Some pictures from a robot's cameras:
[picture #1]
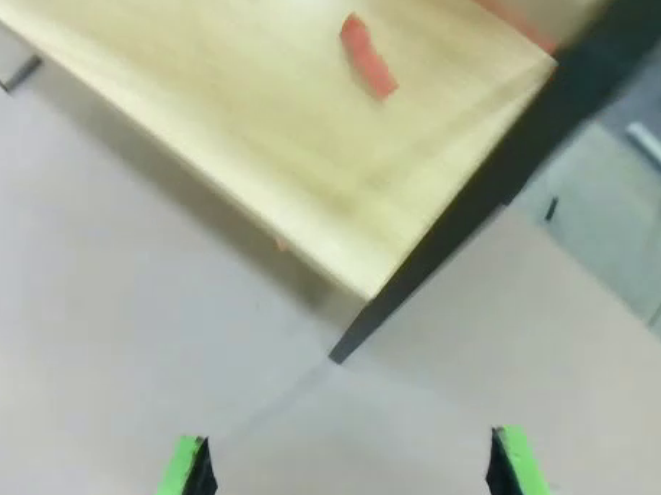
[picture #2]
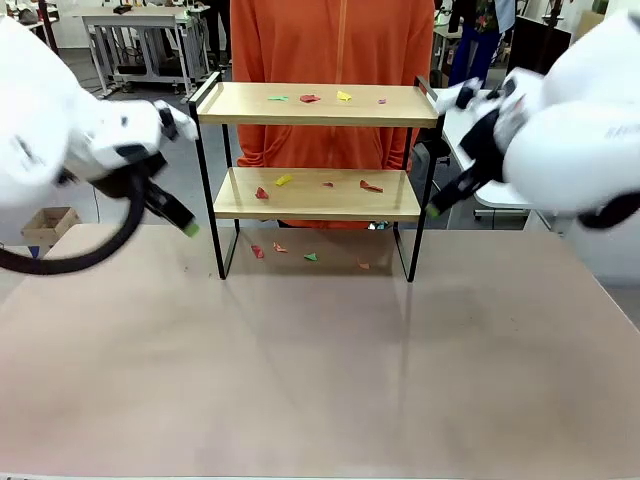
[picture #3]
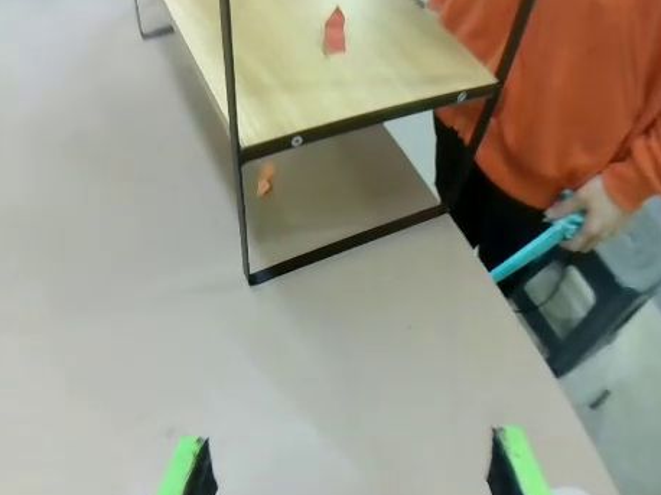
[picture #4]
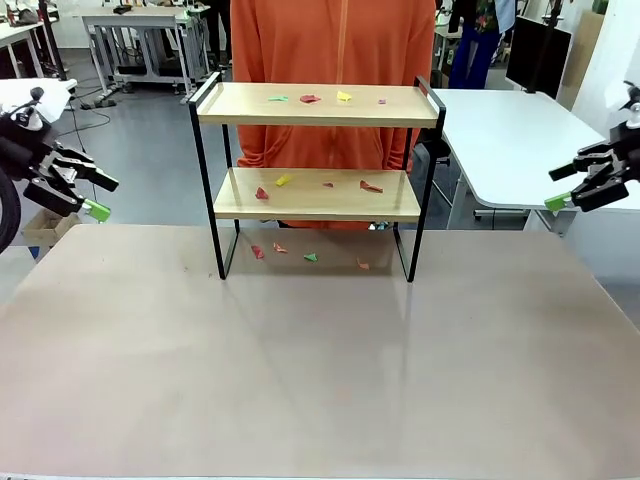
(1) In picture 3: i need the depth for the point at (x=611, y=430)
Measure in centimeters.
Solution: 126.0cm
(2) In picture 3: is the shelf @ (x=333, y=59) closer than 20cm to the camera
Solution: no
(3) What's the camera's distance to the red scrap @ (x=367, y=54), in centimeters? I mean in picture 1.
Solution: 27.6cm
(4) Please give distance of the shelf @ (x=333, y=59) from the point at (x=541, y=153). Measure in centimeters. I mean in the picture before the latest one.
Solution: 36.9cm
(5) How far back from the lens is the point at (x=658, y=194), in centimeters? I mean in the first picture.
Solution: 155.0cm
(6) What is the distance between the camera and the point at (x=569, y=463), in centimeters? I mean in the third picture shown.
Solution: 37.5cm
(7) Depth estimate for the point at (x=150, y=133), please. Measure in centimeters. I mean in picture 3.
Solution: 52.5cm
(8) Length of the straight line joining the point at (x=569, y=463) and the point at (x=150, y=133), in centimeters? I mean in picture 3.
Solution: 51.5cm
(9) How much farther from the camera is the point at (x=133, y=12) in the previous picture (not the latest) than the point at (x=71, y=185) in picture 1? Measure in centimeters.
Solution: 25.0cm
